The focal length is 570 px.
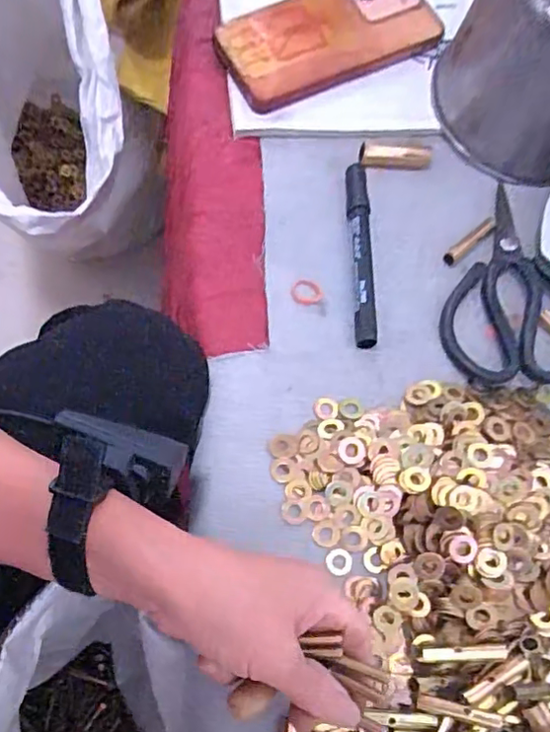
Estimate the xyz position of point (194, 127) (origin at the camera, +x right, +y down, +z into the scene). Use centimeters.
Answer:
(-6.6, -15.4, 47.4)

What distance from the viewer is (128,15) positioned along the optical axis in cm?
75.4

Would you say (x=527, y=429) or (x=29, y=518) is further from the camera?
(x=527, y=429)

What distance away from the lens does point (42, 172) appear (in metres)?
0.932

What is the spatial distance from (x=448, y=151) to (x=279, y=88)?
0.427 feet

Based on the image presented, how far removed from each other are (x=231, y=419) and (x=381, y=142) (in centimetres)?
23.3

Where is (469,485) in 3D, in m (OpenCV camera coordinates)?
(0.111, 0.078, 0.353)

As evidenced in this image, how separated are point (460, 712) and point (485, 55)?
0.416 m

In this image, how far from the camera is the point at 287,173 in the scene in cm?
46.8

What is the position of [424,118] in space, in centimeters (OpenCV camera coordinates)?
(9.7, -15.7, 50.7)

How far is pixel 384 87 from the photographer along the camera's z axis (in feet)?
1.679

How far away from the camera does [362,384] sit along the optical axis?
0.403 metres

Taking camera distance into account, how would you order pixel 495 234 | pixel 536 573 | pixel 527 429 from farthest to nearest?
pixel 495 234 → pixel 527 429 → pixel 536 573

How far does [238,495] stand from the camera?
355 millimetres

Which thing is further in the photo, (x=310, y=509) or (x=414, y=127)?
(x=414, y=127)

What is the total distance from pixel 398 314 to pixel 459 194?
107mm

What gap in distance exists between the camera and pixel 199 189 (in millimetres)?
456

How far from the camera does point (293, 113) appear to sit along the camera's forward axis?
0.487 m

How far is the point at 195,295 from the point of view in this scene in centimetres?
42.9

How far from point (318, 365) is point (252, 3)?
29.4cm

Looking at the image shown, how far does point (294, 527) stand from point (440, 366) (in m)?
0.150

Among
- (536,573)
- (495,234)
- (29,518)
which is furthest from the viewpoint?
(495,234)

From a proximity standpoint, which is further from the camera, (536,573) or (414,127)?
(414,127)
